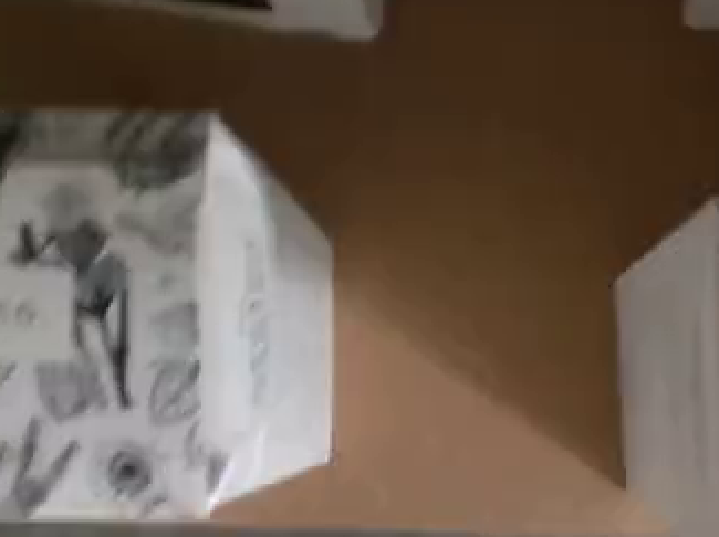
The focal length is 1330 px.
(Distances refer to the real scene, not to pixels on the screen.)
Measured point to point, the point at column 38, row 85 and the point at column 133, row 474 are 223 mm apart.
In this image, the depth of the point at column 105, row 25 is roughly 408 mm.
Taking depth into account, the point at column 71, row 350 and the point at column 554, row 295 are 208 mm apart.
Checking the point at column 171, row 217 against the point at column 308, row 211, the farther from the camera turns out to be the point at column 308, row 211.
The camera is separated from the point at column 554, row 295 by 392 mm.
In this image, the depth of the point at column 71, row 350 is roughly 211 mm.
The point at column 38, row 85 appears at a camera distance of 409 mm.
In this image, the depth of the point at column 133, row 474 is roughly 211 mm.
